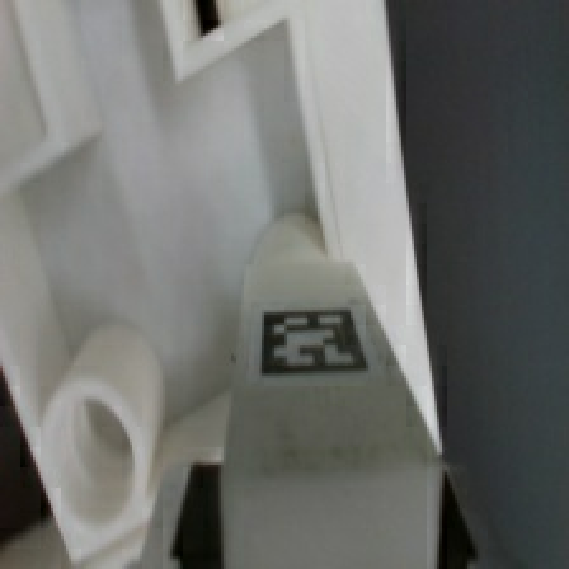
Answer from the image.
In terms of distance to the camera, between the point at <519, 537> and the point at <336, 133> the larger belongs to the point at <519, 537>.
Out of the point at <295, 69> and the point at <186, 334>, closest to the camera is the point at <295, 69>.
The distance between the camera and the point at <549, 361> comes out to 162 millimeters.
Of the point at <463, 349> and the point at <31, 87>, nearest the camera position is the point at <31, 87>.
The real-world distance between the point at <463, 349> and the point at <186, 334> is approximately 107 millimeters.
